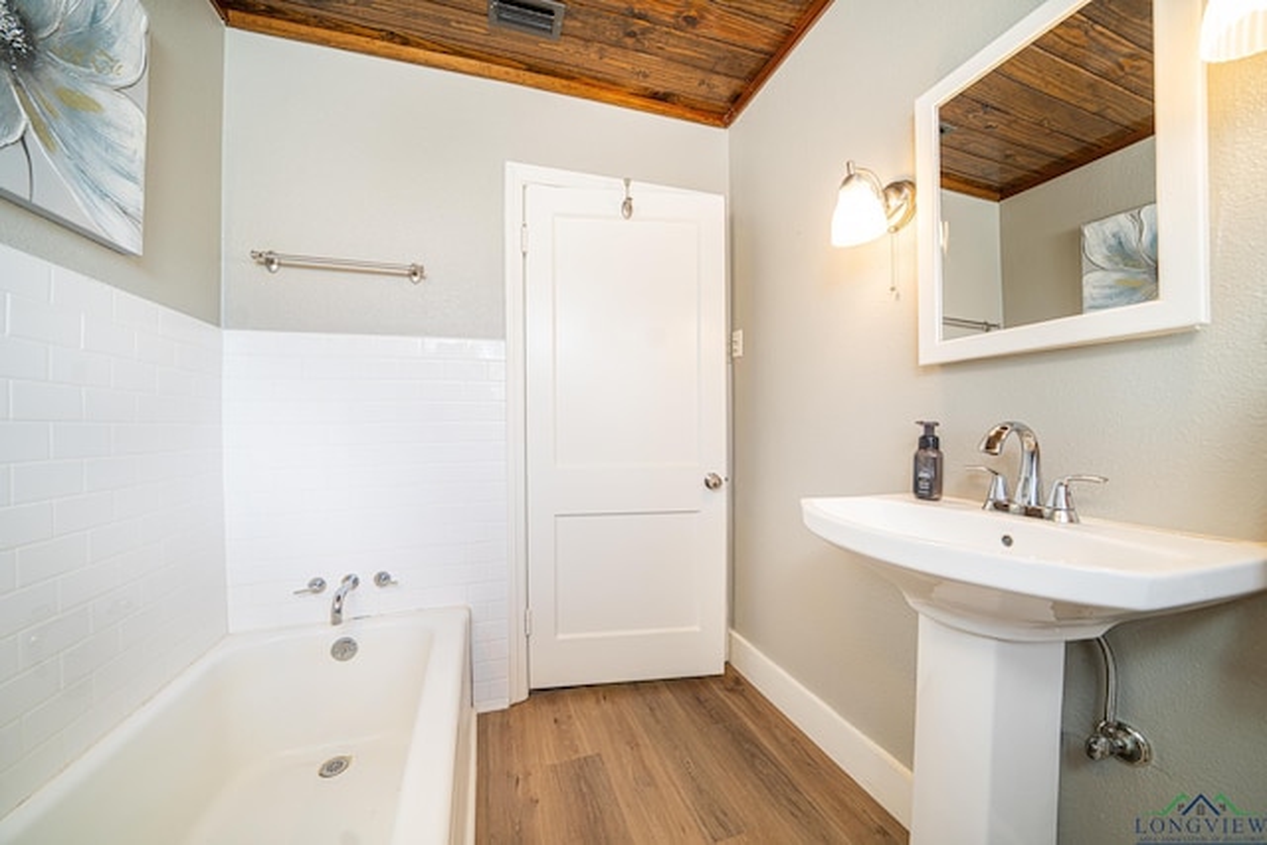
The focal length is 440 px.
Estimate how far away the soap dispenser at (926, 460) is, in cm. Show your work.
Endpoints: (928, 420), (927, 501)
Real span ≈ 18.8 cm
Span in pixels = √((928 − 927)² + (501 − 420)²) = 81 px
Depth = focal length × real span ÷ span in pixels = 440 × 18.8 ÷ 81 = 102.1 cm
